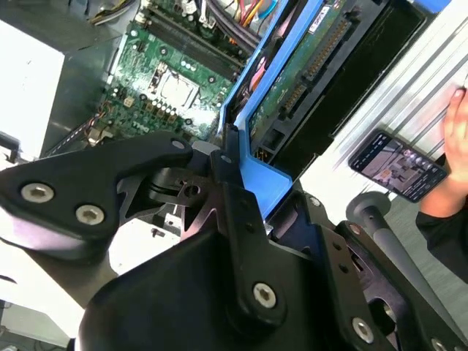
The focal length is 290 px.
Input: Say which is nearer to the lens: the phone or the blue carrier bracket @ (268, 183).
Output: blue carrier bracket
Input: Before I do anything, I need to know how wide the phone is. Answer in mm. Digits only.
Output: 82
